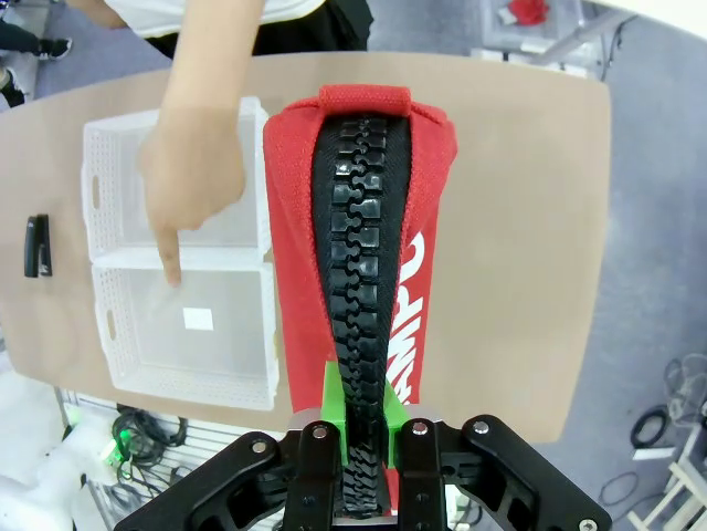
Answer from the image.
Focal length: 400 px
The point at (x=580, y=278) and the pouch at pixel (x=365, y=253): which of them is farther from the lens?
point at (x=580, y=278)
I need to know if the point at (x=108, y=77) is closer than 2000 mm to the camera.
Yes.
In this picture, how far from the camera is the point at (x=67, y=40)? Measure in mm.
1293
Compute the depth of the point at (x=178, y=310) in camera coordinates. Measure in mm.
603
